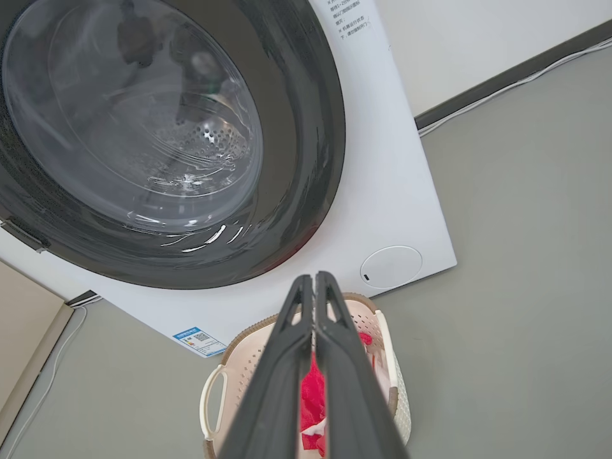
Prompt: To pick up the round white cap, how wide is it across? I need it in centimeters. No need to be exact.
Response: approx. 12 cm

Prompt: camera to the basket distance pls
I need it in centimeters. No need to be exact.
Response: approx. 57 cm

